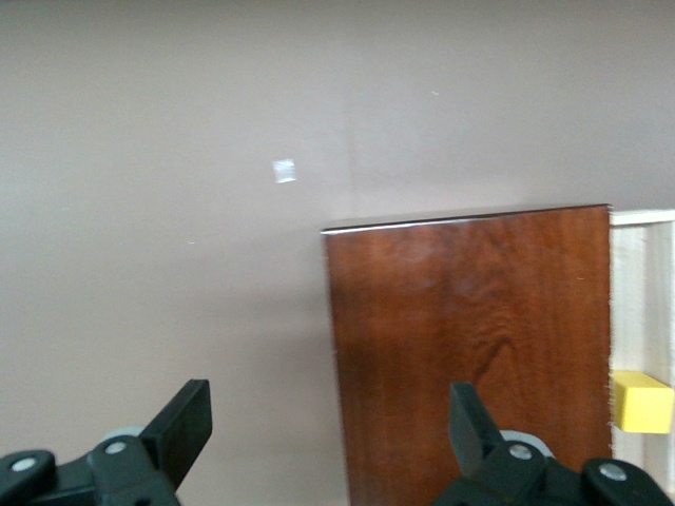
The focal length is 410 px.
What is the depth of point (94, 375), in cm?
60.3
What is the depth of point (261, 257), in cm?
57.8
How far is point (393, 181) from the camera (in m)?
0.56
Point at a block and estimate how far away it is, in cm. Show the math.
Position in the image: (641, 403)
Edge pixels: (640, 432), (644, 373)
Apparent span = √((644 − 640)² + (432 − 373)²) = 59 px
Real span ≈ 6.4 cm
Depth = focal length × real span ÷ apparent span = 410 × 6.4 ÷ 59 = 44.5 cm
